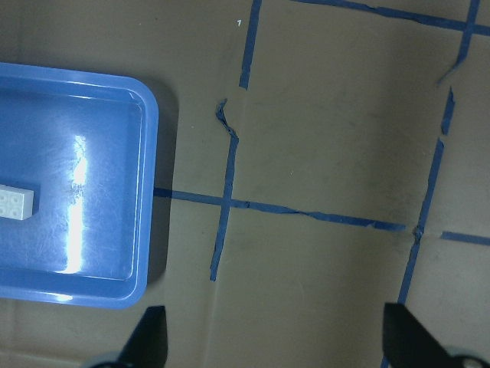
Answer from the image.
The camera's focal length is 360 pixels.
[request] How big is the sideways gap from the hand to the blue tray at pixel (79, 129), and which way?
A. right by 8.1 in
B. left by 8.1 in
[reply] B
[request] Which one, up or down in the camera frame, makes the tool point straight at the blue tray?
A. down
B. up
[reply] B
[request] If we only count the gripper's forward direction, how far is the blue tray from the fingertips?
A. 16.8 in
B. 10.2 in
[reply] B
